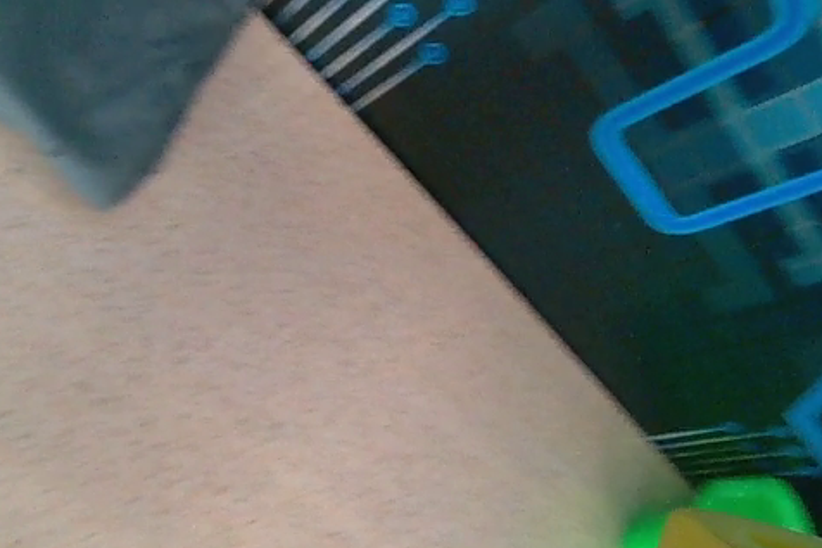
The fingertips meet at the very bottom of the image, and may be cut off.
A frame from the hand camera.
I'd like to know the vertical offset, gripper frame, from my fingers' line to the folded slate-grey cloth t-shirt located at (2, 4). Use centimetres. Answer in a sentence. Aligning the fingers with the folded slate-grey cloth t-shirt, as seen in the wrist camera, takes a vertical move of 5.2cm up.
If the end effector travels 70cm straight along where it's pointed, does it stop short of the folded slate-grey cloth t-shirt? No.
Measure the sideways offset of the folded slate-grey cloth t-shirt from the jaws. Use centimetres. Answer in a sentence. For the fingers to line up with the folded slate-grey cloth t-shirt, the hand should shift 16.0cm left.
